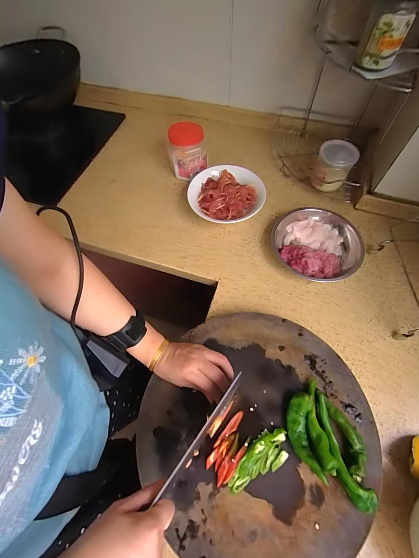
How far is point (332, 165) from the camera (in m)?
0.600
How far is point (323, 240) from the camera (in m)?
0.554
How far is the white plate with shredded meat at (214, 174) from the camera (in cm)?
63.3
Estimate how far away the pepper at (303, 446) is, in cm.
38.2
